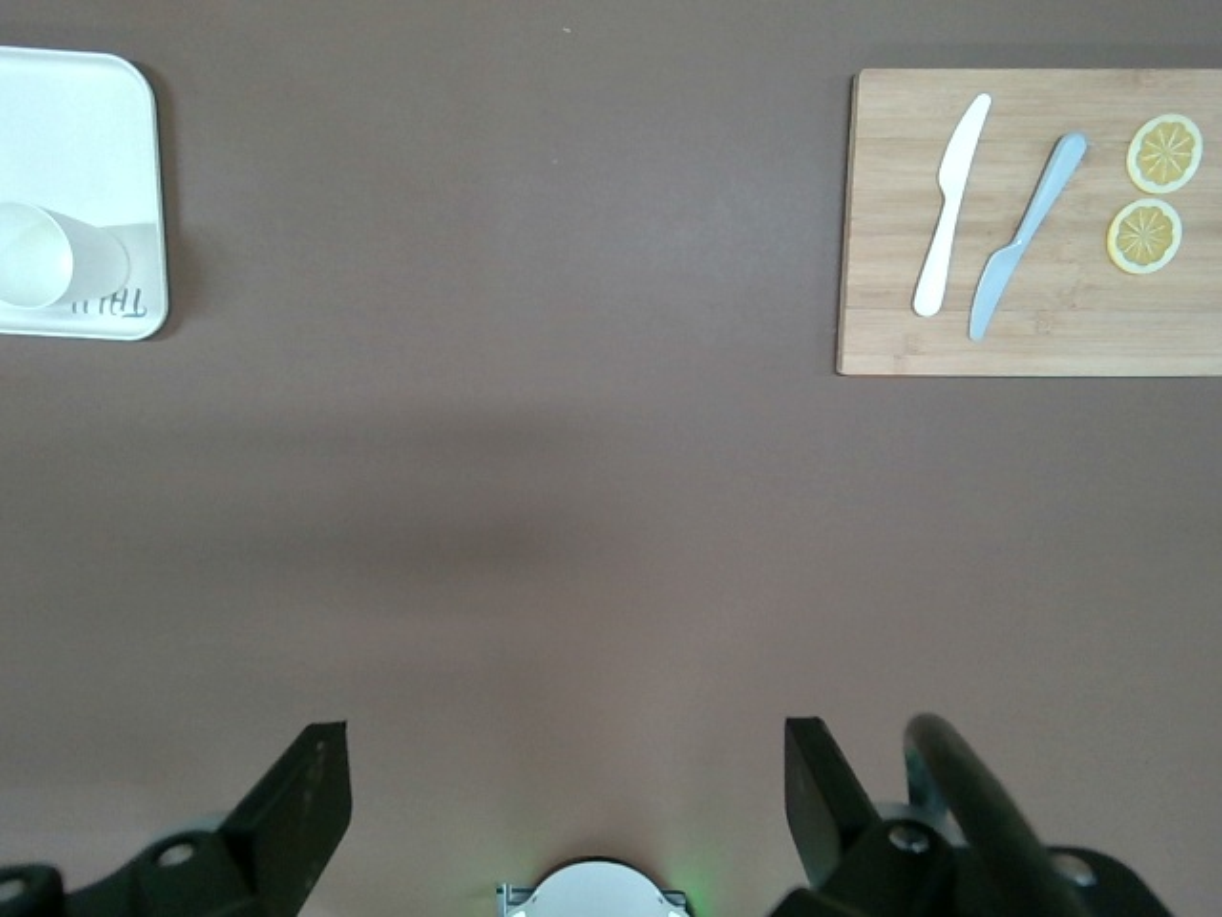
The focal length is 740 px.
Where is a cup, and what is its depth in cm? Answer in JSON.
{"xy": [58, 258], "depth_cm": 55.5}
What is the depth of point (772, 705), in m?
0.688
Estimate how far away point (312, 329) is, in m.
0.620
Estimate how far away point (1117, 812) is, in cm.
71.1
